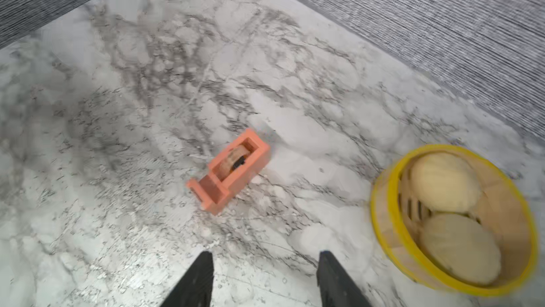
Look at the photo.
The forward offset of the yellow steamer basket at pixel <400, 219> from the gripper's fingertips along the approach axis is 140 millimetres.
Relative to the gripper, the yellow steamer basket at pixel <400, 219> is on the right.
